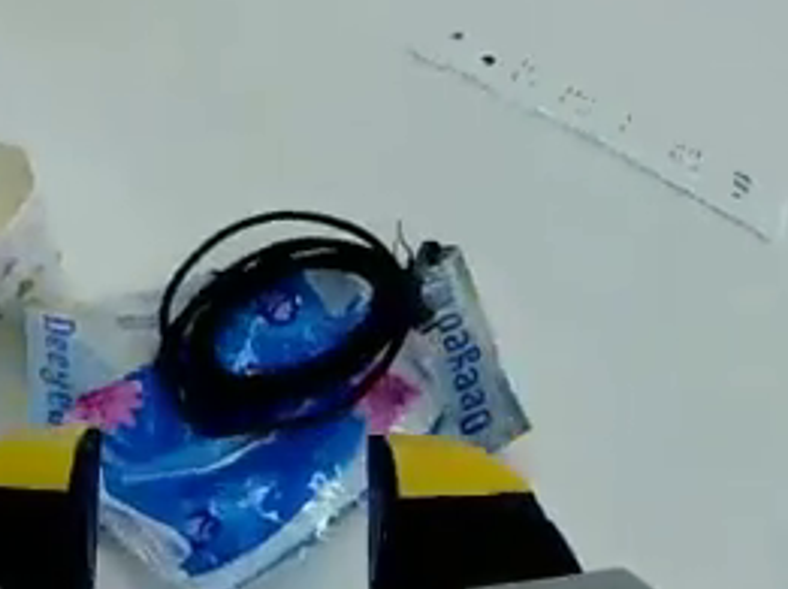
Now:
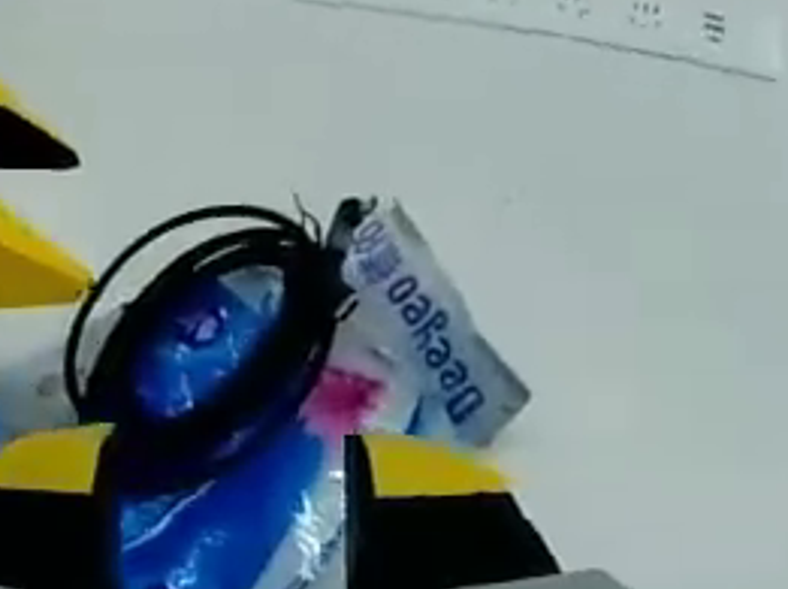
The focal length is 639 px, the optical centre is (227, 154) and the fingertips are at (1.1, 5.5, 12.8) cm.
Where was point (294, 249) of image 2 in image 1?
[380, 267]
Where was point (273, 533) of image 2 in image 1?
[304, 489]
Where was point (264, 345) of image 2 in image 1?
[343, 340]
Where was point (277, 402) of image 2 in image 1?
[341, 386]
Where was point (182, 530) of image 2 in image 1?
[237, 469]
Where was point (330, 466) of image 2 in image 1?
[364, 446]
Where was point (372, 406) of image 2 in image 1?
[407, 407]
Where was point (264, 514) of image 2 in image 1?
[301, 473]
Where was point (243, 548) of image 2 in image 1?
[280, 496]
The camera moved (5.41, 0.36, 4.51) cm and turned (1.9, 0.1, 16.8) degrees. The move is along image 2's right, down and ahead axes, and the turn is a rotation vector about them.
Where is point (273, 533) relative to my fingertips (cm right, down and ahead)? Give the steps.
In image 1: (304, 489)
Lens distortion: too large to triangulate
Depth ~ 17.5 cm
Right of the camera ~ 1.4 cm
Down from the camera ~ 11.9 cm
From the fingertips = (right, down, depth) - fingertips = (1.4, 11.9, 17.5) - (1.1, 5.5, 12.8) = (0.3, 6.4, 4.7) cm
Is that point where the fingertips would close? no
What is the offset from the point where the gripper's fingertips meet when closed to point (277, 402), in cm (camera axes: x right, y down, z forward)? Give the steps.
In image 1: (341, 386)
Lens distortion: too large to triangulate
Depth ~ 17.9 cm
Right of the camera ~ 1.5 cm
Down from the camera ~ 7.3 cm
From the fingertips = (right, down, depth) - fingertips = (1.5, 7.3, 17.9) - (1.1, 5.5, 12.8) = (0.4, 1.8, 5.1) cm
Is that point where the fingertips would close? no
